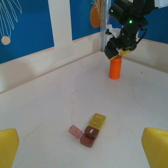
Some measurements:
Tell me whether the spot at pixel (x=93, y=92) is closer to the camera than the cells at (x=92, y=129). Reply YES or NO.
NO.
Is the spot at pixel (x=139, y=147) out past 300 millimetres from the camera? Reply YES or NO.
YES.
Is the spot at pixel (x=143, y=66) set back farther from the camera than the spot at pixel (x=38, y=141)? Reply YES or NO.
YES.
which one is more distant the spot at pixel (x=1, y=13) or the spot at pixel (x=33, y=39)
The spot at pixel (x=33, y=39).
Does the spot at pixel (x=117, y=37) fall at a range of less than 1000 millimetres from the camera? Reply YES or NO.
YES.
